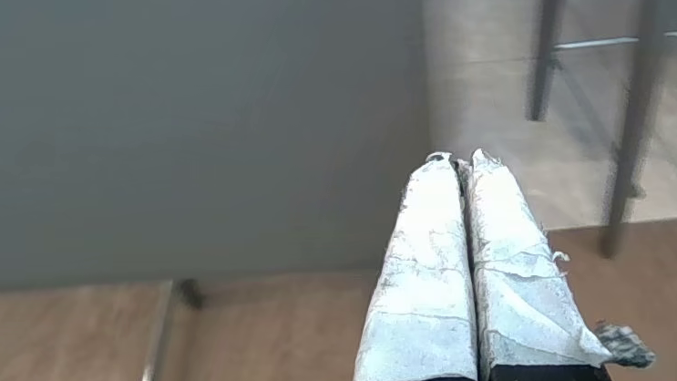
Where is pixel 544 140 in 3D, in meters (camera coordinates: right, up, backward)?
(0.435, 0.105, -1.213)

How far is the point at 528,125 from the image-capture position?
1258 mm

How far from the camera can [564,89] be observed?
1.348 meters

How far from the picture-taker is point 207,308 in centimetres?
99.9

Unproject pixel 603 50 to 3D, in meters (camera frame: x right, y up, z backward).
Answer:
(0.681, 0.360, -1.462)

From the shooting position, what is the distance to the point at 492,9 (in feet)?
5.564

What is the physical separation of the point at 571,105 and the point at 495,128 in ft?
0.648

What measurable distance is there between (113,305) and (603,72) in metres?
1.175

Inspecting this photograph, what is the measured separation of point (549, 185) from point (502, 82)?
1.274 ft

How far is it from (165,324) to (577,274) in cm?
67.9

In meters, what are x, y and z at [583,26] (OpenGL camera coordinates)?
(0.671, 0.448, -1.566)

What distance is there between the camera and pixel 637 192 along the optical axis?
1.059 metres

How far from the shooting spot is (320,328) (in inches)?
36.84

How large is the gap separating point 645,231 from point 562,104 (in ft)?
1.362

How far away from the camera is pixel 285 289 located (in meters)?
1.006

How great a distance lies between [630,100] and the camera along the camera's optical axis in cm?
78.3

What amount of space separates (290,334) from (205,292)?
0.182 m

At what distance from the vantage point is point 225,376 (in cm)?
89.7
